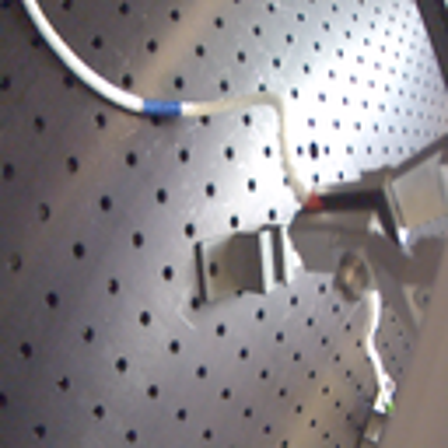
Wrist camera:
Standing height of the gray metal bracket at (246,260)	1in
